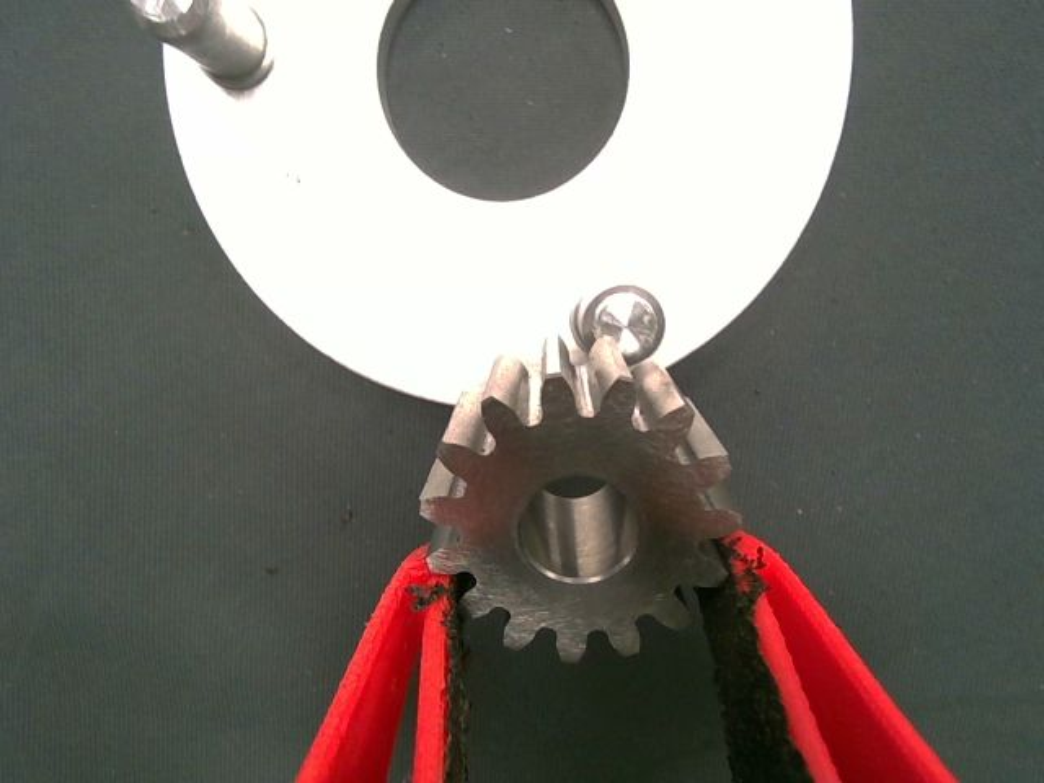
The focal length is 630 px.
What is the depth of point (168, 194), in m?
0.139
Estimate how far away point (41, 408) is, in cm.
14.9
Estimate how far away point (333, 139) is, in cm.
13.3
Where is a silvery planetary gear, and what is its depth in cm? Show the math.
Location: (578, 468)
Edge pixels: (472, 616), (682, 397)
Apparent size = sqrt((682 - 472)**2 + (616 - 397)**2) = 303 px
Real size ~ 4.0 cm
Depth = focal length * real size / apparent size = 630 * 4.0 / 303 = 8.3 cm
